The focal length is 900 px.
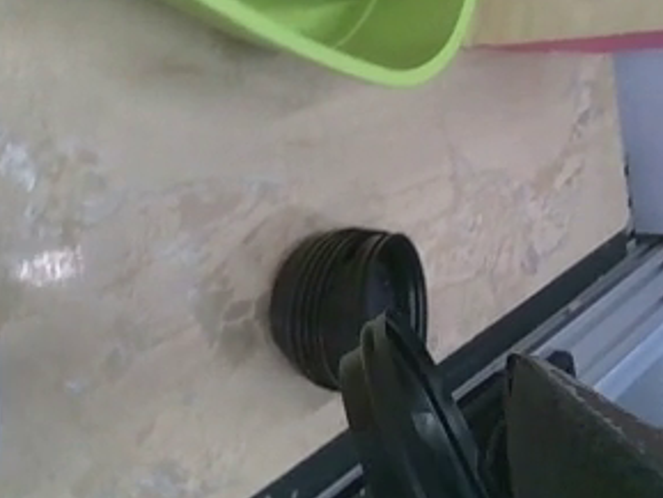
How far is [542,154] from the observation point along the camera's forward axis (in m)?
0.675

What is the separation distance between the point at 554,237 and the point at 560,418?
0.596 meters

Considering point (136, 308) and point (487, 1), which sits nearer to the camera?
point (136, 308)

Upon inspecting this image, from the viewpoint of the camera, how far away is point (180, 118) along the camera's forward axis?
1.444 feet

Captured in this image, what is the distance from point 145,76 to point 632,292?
0.508 meters

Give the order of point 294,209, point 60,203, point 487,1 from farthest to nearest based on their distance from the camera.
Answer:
point 487,1 > point 294,209 > point 60,203

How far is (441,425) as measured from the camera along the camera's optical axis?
9.07 inches

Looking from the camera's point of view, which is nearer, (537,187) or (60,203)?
(60,203)

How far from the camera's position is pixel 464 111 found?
603mm

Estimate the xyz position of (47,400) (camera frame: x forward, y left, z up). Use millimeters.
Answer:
(402, 129, -68)

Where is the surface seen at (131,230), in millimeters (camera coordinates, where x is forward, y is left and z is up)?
(426, 96, 9)

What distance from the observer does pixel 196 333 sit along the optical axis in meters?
0.460

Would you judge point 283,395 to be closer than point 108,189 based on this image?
No

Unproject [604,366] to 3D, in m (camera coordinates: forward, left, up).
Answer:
(0.751, -0.224, -0.096)

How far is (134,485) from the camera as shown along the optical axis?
44.1cm

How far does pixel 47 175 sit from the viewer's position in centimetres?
39.1

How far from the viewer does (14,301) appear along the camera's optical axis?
38.6cm

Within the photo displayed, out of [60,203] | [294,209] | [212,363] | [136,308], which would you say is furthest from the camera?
[294,209]

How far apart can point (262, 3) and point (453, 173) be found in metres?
0.196

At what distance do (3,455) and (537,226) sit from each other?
16.89 inches

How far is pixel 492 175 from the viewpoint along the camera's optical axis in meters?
0.631

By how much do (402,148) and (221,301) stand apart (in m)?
0.165

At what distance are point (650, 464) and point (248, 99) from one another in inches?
15.60
